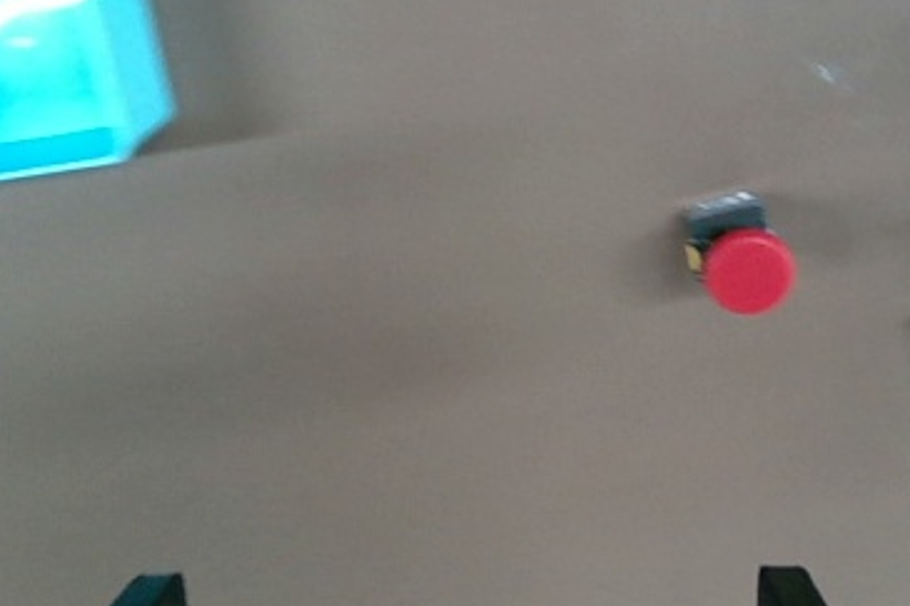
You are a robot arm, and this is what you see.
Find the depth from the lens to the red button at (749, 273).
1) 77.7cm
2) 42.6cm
2
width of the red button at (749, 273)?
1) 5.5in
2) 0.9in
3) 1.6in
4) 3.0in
3
